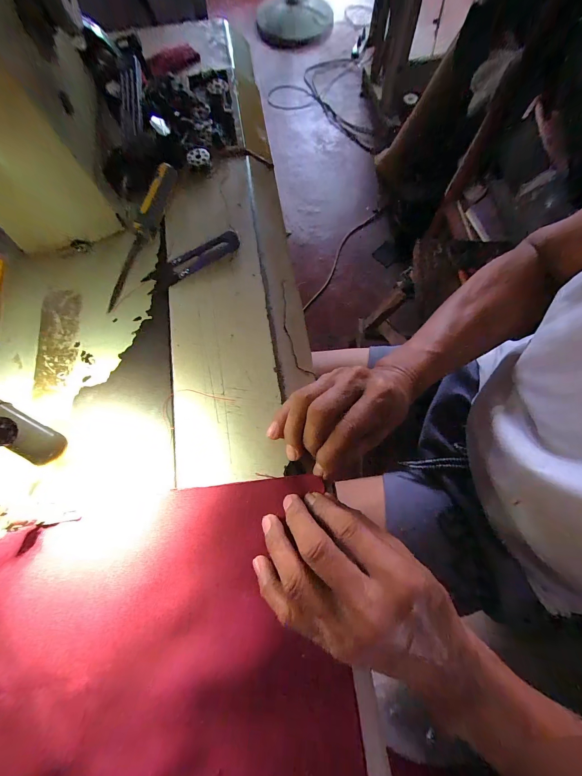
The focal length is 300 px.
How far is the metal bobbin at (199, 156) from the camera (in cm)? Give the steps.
Edges: (186, 157), (211, 157)
Real size across the view ≈ 2.7 cm
Size in pixels = 211 - 186 = 25 px
Distance = focal length · real size / size in pixels = 300 · 2.7 / 25 = 32.4 cm
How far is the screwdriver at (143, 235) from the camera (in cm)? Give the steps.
Edges: (169, 164), (109, 313)
Real size across the view ≈ 16.1 cm
Size in pixels = √((169 - 109)² + (313 - 164)²) = 161 px
Distance = focal length · real size / size in pixels = 300 · 16.1 / 161 = 30.0 cm
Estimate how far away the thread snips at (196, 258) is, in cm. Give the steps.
Edges: (143, 282), (235, 232)
Real size across the view ≈ 10.3 cm
Size in pixels = √((235 - 143)² + (282 - 232)²) = 105 px
Distance = focal length · real size / size in pixels = 300 · 10.3 / 105 = 29.4 cm
